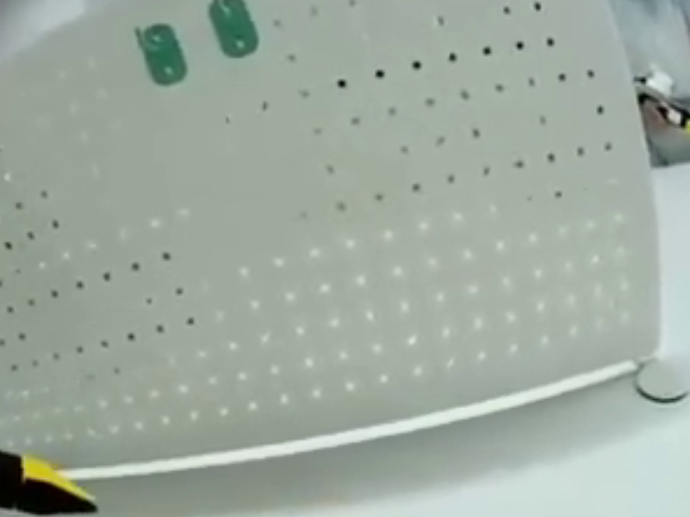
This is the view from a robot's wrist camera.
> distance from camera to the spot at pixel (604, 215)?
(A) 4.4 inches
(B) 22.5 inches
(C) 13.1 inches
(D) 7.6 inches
C
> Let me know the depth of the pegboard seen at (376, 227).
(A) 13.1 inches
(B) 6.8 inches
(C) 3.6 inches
A
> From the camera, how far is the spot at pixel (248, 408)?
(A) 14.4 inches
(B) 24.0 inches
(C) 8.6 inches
A
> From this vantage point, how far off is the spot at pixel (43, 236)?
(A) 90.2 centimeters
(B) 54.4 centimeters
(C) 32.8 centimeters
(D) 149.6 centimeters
C
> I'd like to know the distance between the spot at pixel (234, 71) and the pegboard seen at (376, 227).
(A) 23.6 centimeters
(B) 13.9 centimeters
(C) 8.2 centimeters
B
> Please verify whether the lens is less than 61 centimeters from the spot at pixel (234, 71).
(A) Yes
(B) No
A
